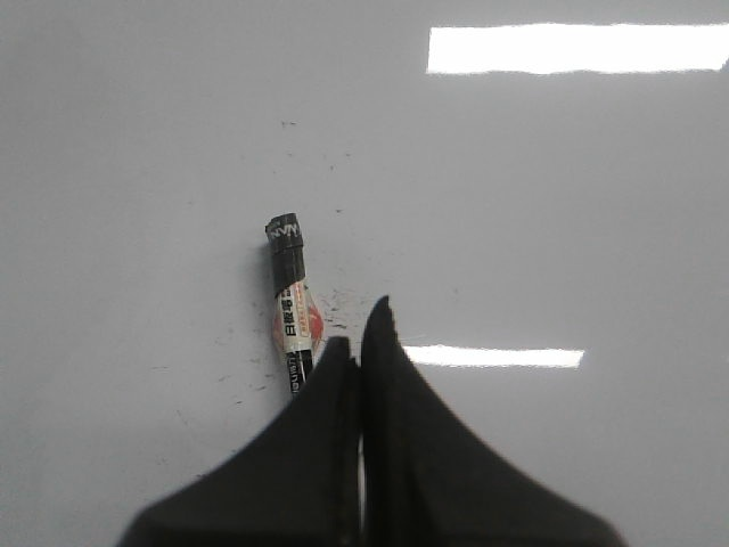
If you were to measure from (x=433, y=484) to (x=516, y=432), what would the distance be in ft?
0.931

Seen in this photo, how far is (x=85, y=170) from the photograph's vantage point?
0.362 m

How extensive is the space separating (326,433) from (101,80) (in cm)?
36.8

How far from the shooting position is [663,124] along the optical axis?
371 mm

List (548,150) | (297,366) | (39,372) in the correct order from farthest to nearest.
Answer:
(548,150), (39,372), (297,366)

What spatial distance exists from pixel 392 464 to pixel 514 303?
0.282m

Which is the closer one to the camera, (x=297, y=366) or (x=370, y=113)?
(x=297, y=366)

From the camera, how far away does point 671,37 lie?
38.5 centimetres

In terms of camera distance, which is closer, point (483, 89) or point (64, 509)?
point (64, 509)

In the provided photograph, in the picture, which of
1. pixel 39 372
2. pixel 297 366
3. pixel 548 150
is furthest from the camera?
pixel 548 150

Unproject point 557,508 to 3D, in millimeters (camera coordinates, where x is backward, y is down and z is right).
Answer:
(-63, 29, 22)

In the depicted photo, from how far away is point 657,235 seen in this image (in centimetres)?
35.5

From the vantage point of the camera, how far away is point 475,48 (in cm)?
38.3

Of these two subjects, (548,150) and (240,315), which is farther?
(548,150)

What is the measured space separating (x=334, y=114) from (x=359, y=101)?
1.9 cm

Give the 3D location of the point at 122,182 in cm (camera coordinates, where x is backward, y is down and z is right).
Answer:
(-36.1, -4.2, -15.6)

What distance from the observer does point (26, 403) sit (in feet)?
1.077

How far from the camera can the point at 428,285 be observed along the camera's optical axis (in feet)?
1.144

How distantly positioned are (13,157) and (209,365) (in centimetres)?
18.8

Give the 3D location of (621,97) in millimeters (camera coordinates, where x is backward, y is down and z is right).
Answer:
(-376, -101, 171)

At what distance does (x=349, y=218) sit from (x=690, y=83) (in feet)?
0.809

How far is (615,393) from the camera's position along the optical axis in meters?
0.333

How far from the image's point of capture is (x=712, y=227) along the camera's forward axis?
35.6cm
